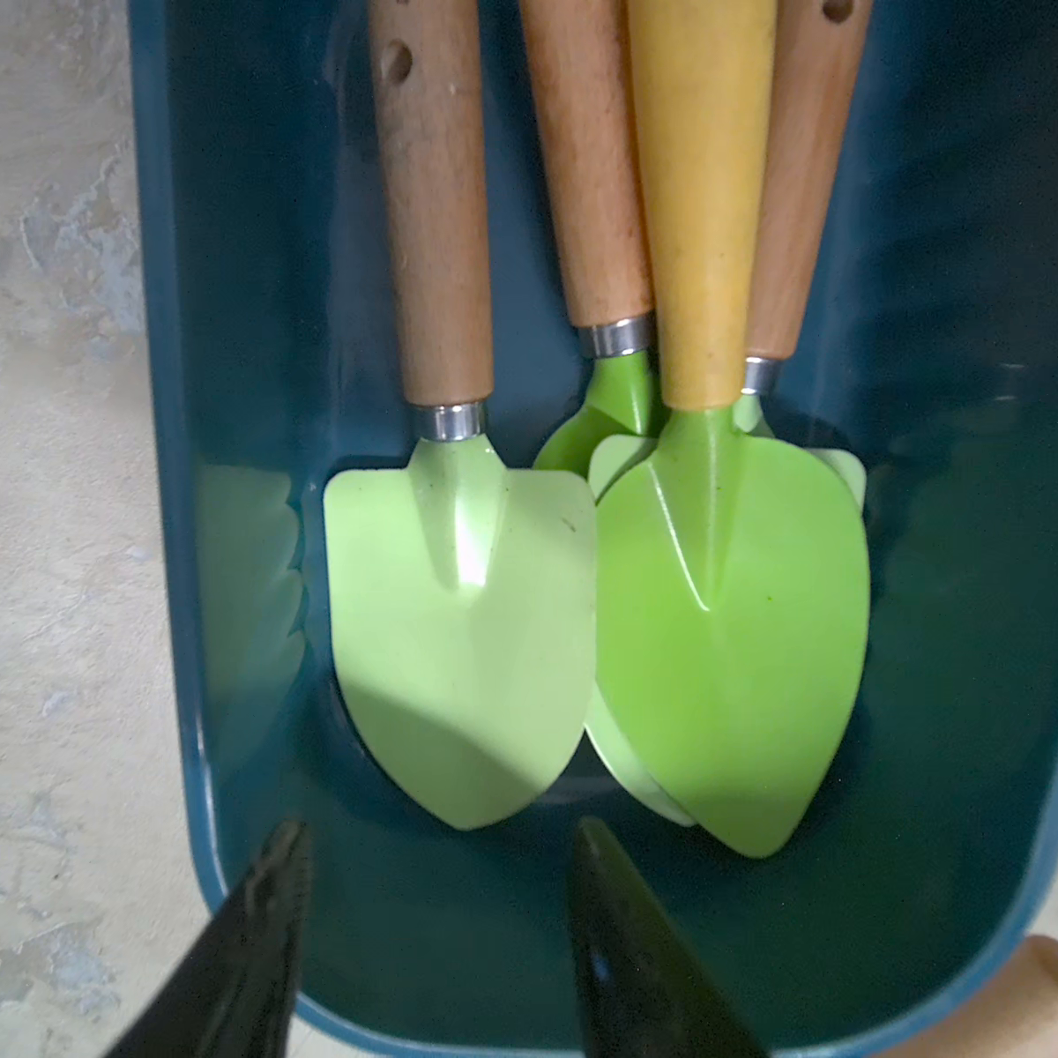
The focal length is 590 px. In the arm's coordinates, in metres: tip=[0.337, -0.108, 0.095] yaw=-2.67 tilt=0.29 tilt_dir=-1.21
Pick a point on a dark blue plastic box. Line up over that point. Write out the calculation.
Dark blue plastic box: at (1002, 548)
Spot straight below the gripper: (444, 667)
Error right in the image ≈ 0.109 m
Error up in the image ≈ 0.040 m
Image right, in the arm's axes = (cos(yaw), sin(yaw)) = (cos(-2.67), sin(-2.67)) = (-0.891, -0.454)
Image up, in the arm's axes = (-sin(yaw), cos(yaw)) = (0.454, -0.891)
Move = error right · image right + error up · image up = 0.109 · (-0.891, -0.454) + 0.040 · (0.454, -0.891) = (-0.079, -0.085) m
Goal = tip + move = (0.337, -0.108) + (-0.079, -0.085) = (0.258, -0.193) m
Length of the move = √((-0.079)² + (-0.085)²) = 0.116 m
Lined up to begin with (within 0.02 m)? 0.116 ≥ 0.02, so no
